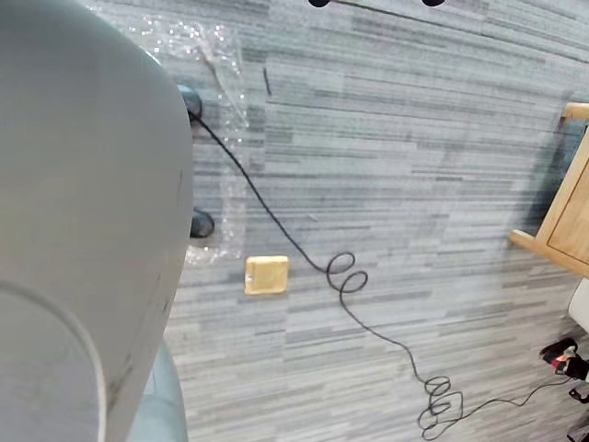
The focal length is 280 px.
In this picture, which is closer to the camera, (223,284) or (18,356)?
(18,356)

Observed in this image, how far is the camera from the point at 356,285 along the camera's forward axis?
2.884 feet

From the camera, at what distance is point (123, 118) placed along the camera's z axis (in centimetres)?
10.5

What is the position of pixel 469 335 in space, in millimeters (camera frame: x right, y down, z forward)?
(621, 396, 1033)

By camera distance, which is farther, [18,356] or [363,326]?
[363,326]

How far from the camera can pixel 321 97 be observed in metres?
0.67

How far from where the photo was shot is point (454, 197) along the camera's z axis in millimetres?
860

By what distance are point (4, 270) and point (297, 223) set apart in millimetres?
689

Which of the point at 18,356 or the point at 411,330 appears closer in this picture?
the point at 18,356

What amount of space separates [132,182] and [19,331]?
57 millimetres

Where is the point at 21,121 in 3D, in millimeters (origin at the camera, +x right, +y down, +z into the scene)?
(-77, -29, 75)

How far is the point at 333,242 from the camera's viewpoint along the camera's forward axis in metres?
0.81

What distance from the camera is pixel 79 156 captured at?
88 millimetres

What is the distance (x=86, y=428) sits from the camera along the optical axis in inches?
3.64

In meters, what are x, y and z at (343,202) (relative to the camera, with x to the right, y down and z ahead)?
(0.115, -0.074, 0.772)

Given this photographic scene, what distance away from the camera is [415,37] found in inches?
26.64

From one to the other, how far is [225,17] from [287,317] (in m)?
0.77

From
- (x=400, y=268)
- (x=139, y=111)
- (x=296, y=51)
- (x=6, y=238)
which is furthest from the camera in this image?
(x=400, y=268)

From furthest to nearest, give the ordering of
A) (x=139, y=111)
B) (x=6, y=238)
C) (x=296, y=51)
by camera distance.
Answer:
(x=296, y=51) > (x=139, y=111) > (x=6, y=238)

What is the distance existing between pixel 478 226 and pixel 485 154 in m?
0.23

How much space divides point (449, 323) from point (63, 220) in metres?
1.15

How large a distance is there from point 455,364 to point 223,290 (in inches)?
35.88

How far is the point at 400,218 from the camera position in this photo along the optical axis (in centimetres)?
83.8
